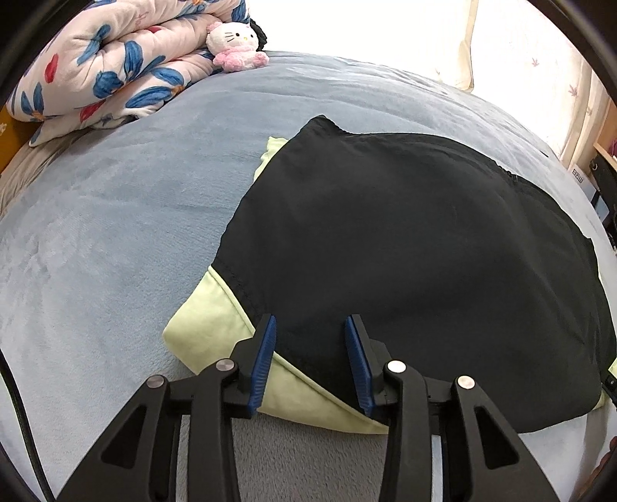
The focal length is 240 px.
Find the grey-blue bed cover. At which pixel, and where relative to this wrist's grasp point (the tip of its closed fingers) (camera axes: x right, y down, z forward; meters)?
[116,232], offset (-0.176, -0.061, 0.035)

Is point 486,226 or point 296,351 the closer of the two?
point 296,351

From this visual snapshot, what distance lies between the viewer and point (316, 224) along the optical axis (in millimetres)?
153

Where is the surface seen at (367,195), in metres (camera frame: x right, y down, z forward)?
(0.045, -0.048, 0.167)

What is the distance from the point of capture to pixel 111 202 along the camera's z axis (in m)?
0.189

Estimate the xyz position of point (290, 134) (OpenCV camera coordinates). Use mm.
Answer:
(-21, -157, 268)

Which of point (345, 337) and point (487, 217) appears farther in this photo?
point (487, 217)

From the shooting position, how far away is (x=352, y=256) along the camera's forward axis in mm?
139

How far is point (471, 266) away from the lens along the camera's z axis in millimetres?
133

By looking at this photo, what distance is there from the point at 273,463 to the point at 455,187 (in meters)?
0.238

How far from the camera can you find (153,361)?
10.8 centimetres

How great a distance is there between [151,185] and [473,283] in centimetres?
30.2

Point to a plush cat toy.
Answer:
(235, 44)

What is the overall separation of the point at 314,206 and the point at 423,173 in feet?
0.356

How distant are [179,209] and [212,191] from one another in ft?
0.117

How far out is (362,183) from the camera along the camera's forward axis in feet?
0.575

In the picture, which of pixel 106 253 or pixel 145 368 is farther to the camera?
pixel 106 253

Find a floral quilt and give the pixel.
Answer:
(116, 66)

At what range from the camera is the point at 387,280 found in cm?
12.9

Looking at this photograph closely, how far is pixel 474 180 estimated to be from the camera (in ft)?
0.588
